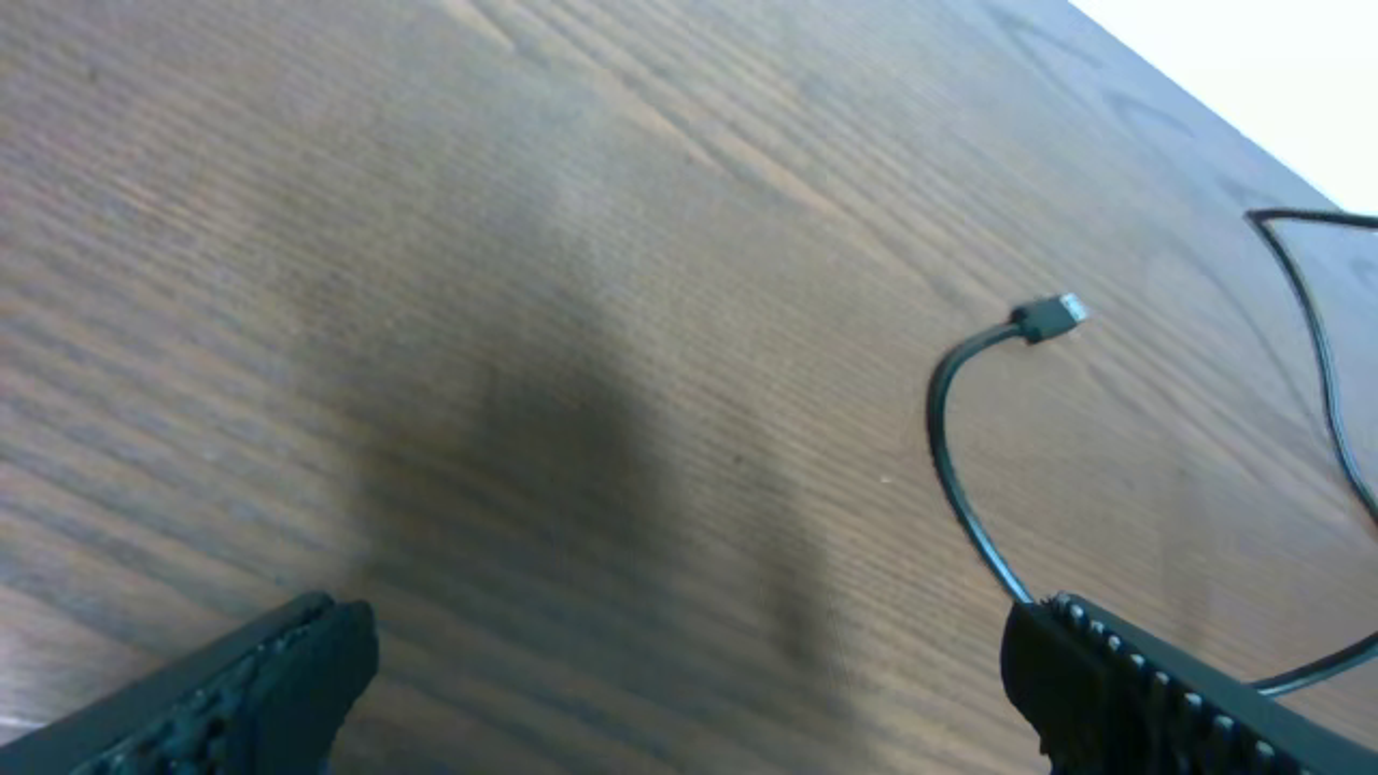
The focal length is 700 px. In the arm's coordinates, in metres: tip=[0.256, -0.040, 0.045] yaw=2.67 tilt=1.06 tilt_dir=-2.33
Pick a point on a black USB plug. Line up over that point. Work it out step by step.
Black USB plug: at (1045, 319)
Where the gripper would land: (559, 685)
Error right in the image ~ 0.174 m
Error up in the image ~ 0.140 m
Image right, in the arm's axes = (cos(yaw), sin(yaw)) = (cos(2.67), sin(2.67)) = (-0.891, 0.454)
Image up, in the arm's axes = (-sin(yaw), cos(yaw)) = (-0.454, -0.891)
Move = error right * image right + error up * image up = 0.174 * (-0.891, 0.454) + 0.140 * (-0.454, -0.891) = (-0.219, -0.046) m
Target = tip + move = (0.256, -0.040) + (-0.219, -0.046) = (0.037, -0.086) m
Length of the move = sqrt((-0.219)**2 + (-0.046)**2) = 0.224 m
Lined up before the move (within 0.02 m)? 0.224 >= 0.02, so no
